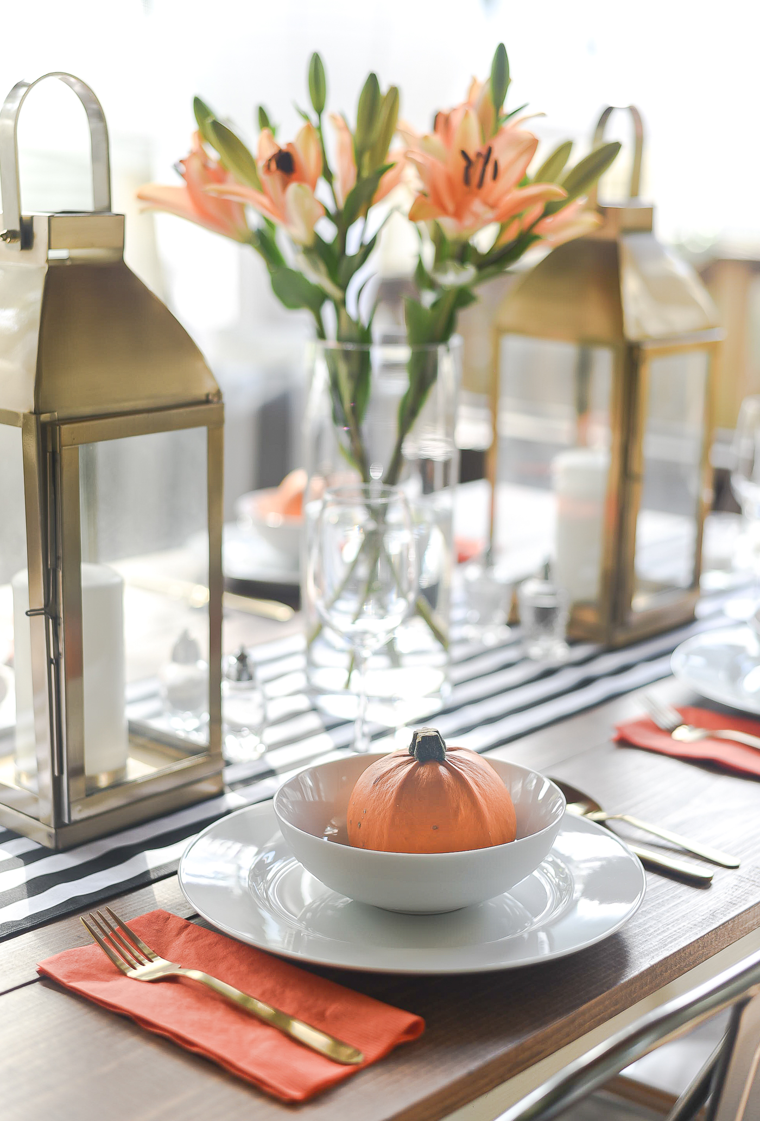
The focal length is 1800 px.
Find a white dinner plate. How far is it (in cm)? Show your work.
Pixel: (407, 943)
Endpoints: (185, 896), (637, 909)
Apparent size = √((637 − 185)² + (909 − 896)²) = 452 px
Physical size ≈ 24.6 cm
Depth = focal length × physical size / apparent size = 1800 × 24.6 / 452 = 98.0 cm
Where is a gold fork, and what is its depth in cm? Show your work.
Pixel: (160, 969)
Endpoints: (82, 921), (362, 1062)
Apparent size = √((362 − 82)² + (1062 − 921)²) = 313 px
Physical size ≈ 16.6 cm
Depth = focal length × physical size / apparent size = 1800 × 16.6 / 313 = 95.5 cm
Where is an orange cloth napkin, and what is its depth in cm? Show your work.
Pixel: (229, 1022)
Endpoints: (44, 961), (415, 1038)
Apparent size = √((415 − 44)² + (1038 − 961)²) = 379 px
Physical size ≈ 19.4 cm
Depth = focal length × physical size / apparent size = 1800 × 19.4 / 379 = 92.1 cm
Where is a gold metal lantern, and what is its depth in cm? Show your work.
Pixel: (605, 424)
Endpoints: (605, 110), (605, 639)
Apparent size = 639 − 110 = 529 px
Physical size ≈ 45.7 cm
Depth = focal length × physical size / apparent size = 1800 × 45.7 / 529 = 155.5 cm
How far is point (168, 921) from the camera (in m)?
1.00
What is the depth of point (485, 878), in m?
0.94
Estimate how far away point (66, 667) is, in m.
1.08
